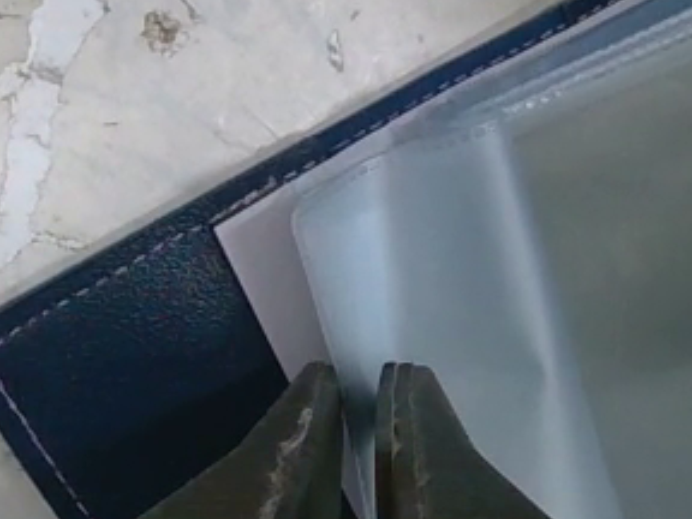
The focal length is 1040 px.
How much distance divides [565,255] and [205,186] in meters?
0.057

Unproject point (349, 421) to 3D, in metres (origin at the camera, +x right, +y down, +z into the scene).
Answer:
(0.001, 0.024, 0.153)

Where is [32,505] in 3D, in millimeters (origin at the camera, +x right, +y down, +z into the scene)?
(-45, 35, 152)

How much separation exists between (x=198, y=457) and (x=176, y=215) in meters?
0.037

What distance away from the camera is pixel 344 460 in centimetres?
15.7

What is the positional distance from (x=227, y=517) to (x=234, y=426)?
0.069 metres

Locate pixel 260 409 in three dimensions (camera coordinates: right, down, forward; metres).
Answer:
(-0.013, 0.023, 0.159)

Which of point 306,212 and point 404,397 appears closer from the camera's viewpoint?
point 404,397

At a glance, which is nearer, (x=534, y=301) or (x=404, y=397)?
(x=404, y=397)

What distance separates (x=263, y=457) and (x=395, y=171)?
6.2cm

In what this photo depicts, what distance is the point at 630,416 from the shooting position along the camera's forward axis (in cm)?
16.8

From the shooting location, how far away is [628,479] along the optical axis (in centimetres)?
17.0

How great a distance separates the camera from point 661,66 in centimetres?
16.4

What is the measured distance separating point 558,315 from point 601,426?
2.1 cm

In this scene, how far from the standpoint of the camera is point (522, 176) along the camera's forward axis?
0.522 feet

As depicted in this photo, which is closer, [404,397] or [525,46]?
[404,397]

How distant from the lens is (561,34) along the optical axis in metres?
0.164

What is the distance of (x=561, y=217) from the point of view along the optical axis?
162 mm

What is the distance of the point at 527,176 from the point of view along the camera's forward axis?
6.29 inches

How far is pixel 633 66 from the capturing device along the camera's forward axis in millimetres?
163

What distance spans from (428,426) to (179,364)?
5.2cm
